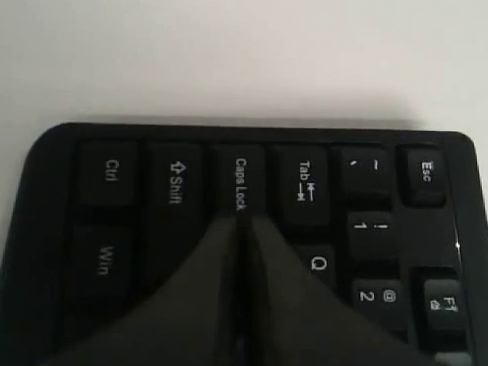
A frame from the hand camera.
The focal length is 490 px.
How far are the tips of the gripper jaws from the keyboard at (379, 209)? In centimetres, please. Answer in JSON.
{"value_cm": 5.0}
